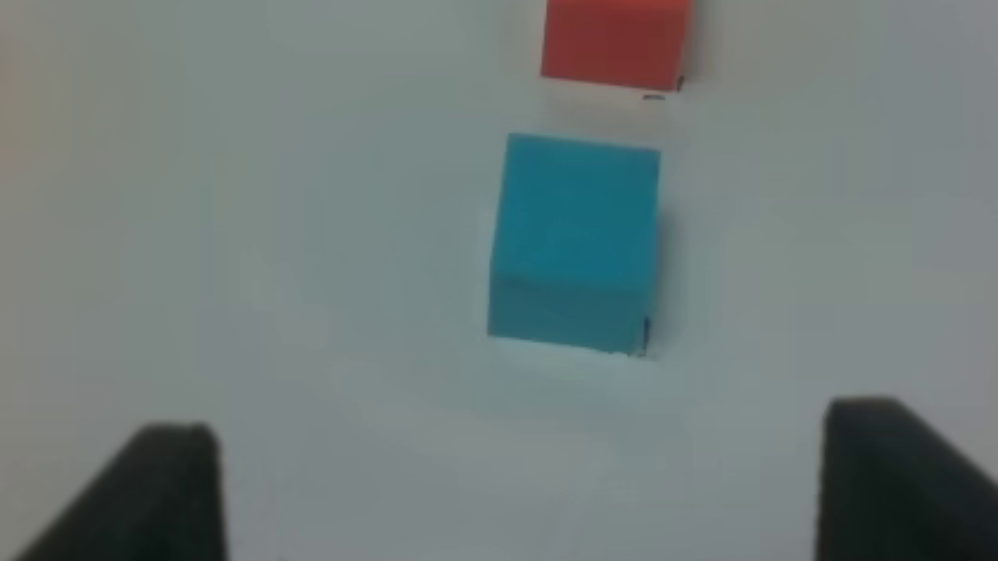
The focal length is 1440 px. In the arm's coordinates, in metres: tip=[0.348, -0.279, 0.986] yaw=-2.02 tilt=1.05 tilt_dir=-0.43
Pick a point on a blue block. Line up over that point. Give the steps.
Blue block: pixel (576, 241)
Going straight down, the gripper lands: below the picture
Gap right in the picture: about 0.027 m
Gap up in the picture: about 0.149 m
Picture right, in the arm's axes = (cos(yaw), sin(yaw)) = (cos(-2.02), sin(-2.02)) = (-0.434, -0.901)
Picture up, in the arm's axes = (-sin(yaw), cos(yaw)) = (0.901, -0.434)
Move = gap right * picture right + gap up * picture up = 0.027 * (-0.434, -0.901) + 0.149 * (0.901, -0.434) = (0.123, -0.089) m
Goal = tip + move = (0.348, -0.279) + (0.123, -0.089) = (0.471, -0.368) m
Length of the move = sqrt(0.123^2 + (-0.089)^2) = 0.152 m
Lined up already (within 0.02 m)? 0.152 >= 0.02, so no
